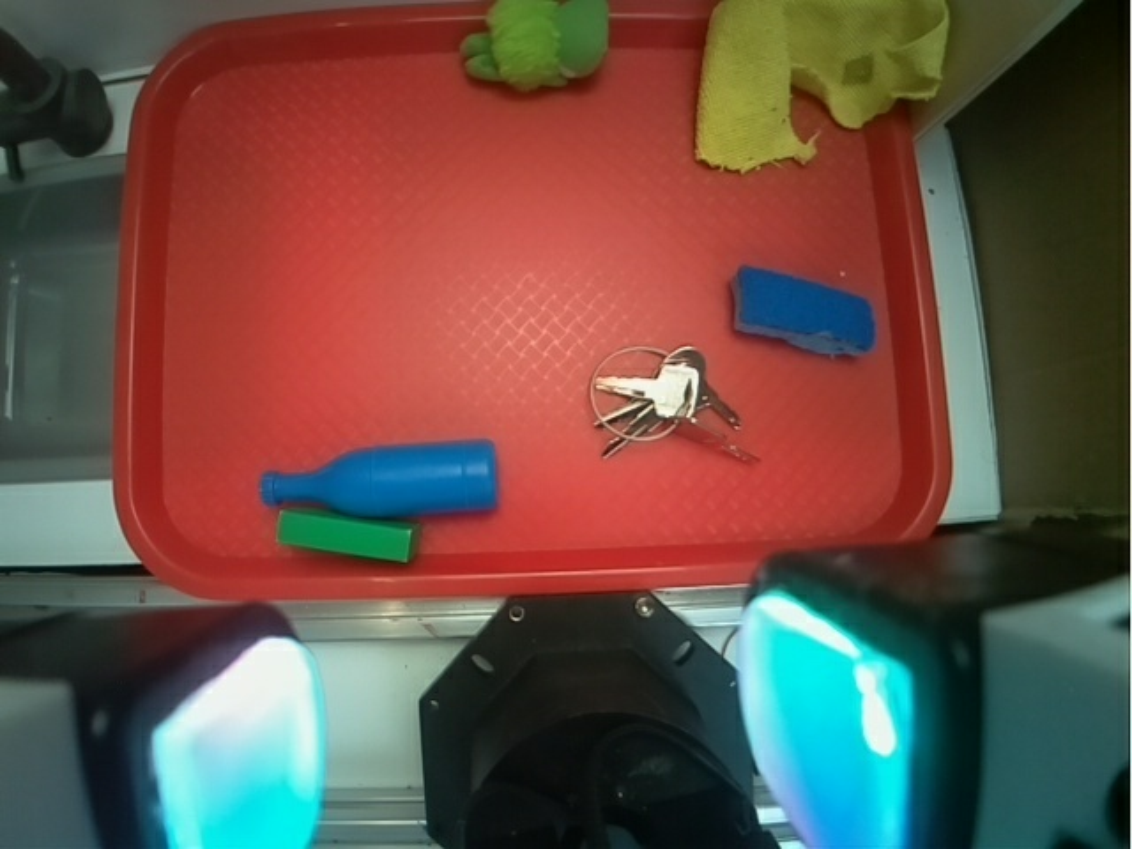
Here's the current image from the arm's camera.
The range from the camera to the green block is 0.256 m.
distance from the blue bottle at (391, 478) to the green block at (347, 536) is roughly 0.033 m
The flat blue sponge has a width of 0.032 m.
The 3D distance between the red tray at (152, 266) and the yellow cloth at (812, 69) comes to 0.349 m.
